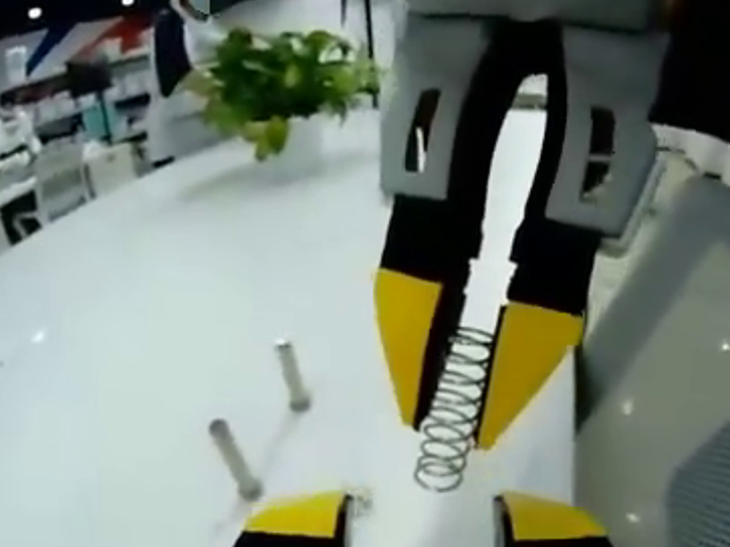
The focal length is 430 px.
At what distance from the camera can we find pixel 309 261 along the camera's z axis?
50.9cm

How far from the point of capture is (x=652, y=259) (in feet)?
0.808

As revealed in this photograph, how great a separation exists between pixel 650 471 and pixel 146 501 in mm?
309

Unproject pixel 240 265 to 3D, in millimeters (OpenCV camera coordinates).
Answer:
(-157, -11, 525)

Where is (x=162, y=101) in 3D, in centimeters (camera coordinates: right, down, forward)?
(-77.1, -63.2, 137.2)

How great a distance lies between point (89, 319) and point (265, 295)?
0.782ft

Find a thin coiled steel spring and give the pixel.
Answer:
(450,404)

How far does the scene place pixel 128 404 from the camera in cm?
30.7

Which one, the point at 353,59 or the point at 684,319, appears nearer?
the point at 684,319

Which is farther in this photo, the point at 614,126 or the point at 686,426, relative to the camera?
the point at 686,426

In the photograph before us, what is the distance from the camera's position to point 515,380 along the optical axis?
10.7 centimetres

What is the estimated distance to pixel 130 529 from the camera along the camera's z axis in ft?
0.661

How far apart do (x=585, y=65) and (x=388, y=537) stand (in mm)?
227

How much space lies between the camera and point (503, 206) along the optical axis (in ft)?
2.048

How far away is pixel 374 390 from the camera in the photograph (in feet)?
0.991

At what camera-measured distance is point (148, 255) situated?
601 mm

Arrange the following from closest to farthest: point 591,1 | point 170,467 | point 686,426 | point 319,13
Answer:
point 591,1
point 686,426
point 170,467
point 319,13

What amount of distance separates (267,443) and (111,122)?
4684 mm
